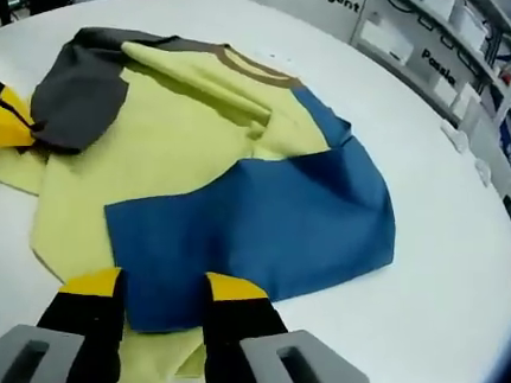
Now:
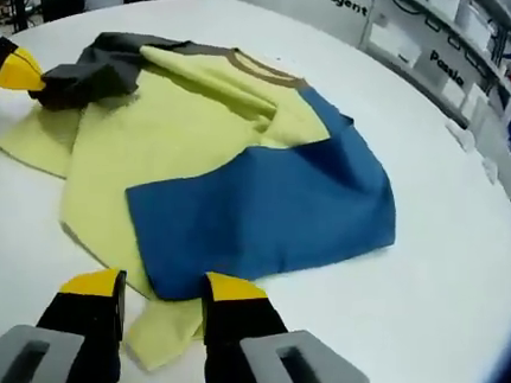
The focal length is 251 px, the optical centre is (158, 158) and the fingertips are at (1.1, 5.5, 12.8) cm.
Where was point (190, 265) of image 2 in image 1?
[174, 291]
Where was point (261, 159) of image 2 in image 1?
[254, 172]
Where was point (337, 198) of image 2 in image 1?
[335, 214]
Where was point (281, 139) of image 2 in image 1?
[277, 149]
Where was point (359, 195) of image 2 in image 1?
[359, 209]
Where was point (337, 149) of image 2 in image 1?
[336, 161]
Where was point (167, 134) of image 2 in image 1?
[151, 143]
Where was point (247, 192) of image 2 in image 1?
[238, 209]
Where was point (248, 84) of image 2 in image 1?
[239, 86]
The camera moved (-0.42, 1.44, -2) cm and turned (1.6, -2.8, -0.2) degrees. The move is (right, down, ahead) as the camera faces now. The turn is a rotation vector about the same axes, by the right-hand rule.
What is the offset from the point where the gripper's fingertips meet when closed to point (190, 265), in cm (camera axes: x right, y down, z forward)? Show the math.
Same point in image 1: (174, 291)
Lens distortion: too large to triangulate
Estimated depth ≈ 13.5 cm
Right of the camera ≈ 1.8 cm
Down from the camera ≈ 6.2 cm
From the fingertips = (right, down, depth) - fingertips = (1.8, 6.2, 13.5) - (1.1, 5.5, 12.8) = (0.7, 0.7, 0.7) cm
Between the fingers? maybe
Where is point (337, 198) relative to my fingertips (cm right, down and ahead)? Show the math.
Same point in image 1: (335, 214)
Lens distortion: too large to triangulate
Estimated depth ≈ 17.0 cm
Right of the camera ≈ 15.0 cm
Down from the camera ≈ 3.4 cm
From the fingertips = (right, down, depth) - fingertips = (15.0, 3.4, 17.0) - (1.1, 5.5, 12.8) = (13.9, -2.1, 4.2) cm
Between the fingers? no
